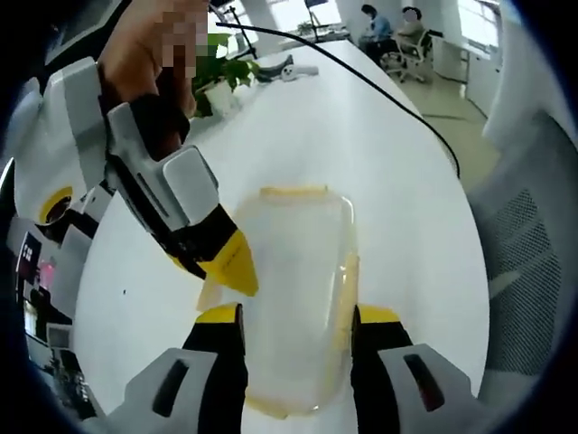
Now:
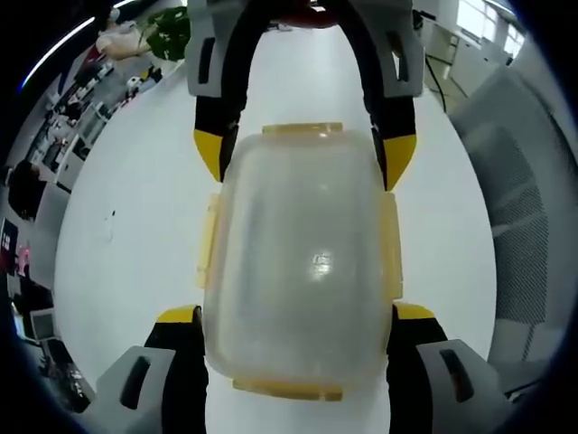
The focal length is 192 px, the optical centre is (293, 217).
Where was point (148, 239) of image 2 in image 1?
[151, 332]
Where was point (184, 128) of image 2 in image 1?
hidden
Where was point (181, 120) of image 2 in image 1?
hidden
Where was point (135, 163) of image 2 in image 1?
[140, 247]
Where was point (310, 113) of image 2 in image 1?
[288, 229]
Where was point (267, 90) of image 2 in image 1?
[251, 186]
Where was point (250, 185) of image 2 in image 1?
hidden
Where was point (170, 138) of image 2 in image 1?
hidden
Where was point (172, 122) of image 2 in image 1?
hidden
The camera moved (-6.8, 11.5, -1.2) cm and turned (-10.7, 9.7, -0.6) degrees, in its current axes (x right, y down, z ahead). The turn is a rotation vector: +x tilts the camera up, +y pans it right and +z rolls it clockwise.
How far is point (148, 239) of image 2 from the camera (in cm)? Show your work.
Same point in image 1: (151, 332)
Lens distortion: too large to triangulate
Depth by eye: about 20.1 cm
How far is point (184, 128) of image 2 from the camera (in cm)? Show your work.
Same point in image 1: hidden, so can't triangulate
Depth by eye: about 27.4 cm
